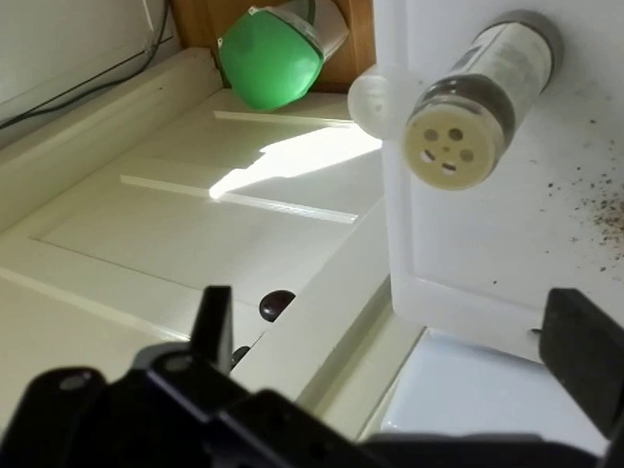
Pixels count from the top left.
**Question:** Between the point at (397, 299) and the door at (147, 233), which is at greater depth?
Options: the point at (397, 299) | the door at (147, 233)
**Answer:** the door at (147, 233)

**Question:** What distance separates the point at (29, 337) from the camera?
Options: 75.3 inches | 38.6 inches
**Answer:** 38.6 inches

**Question:** So is the point at (277, 62) further from the camera than 100 inches, would you say?
Options: No | Yes
**Answer:** No

**Question:** How far is the point at (12, 37) from where the picture was taken?
Options: 40.0 inches | 19.7 inches | 57.2 inches | 28.1 inches
**Answer:** 57.2 inches

